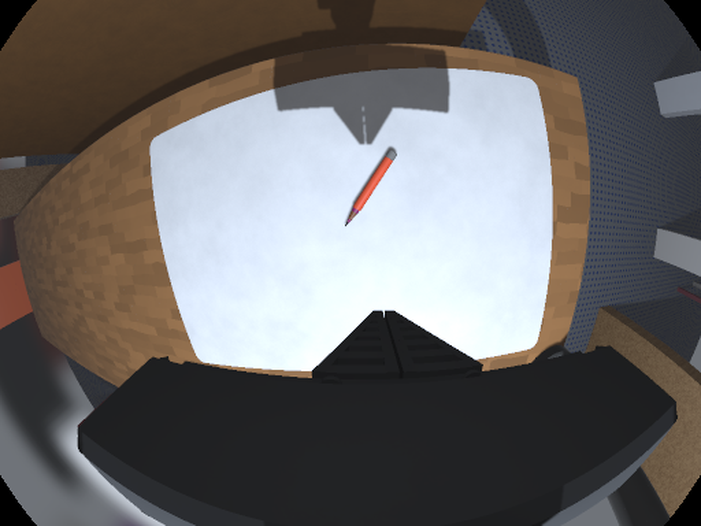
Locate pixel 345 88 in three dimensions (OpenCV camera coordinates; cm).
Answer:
(-0.5, -19.1, 23.4)

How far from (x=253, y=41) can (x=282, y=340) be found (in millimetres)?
812

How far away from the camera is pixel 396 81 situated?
0.741 feet

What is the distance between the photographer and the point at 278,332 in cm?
32.1

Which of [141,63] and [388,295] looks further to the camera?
[141,63]

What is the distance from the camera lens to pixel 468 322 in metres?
0.291

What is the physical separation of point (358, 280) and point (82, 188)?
596 mm

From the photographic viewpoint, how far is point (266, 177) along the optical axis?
0.269 m

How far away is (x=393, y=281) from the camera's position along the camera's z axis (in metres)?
0.286

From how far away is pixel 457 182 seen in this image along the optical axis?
0.249 metres

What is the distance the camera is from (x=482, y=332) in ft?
0.959

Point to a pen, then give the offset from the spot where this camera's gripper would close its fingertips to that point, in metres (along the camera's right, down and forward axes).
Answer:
[371,184], offset (0.006, -0.105, 0.134)

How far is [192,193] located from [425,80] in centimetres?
31.6

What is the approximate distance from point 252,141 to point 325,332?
0.249 metres

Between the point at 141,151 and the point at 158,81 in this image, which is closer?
the point at 141,151

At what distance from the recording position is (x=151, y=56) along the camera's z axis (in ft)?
1.335

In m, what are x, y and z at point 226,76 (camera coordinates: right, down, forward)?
(-0.159, -0.239, 0.237)

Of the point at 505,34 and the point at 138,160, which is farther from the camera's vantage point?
the point at 505,34
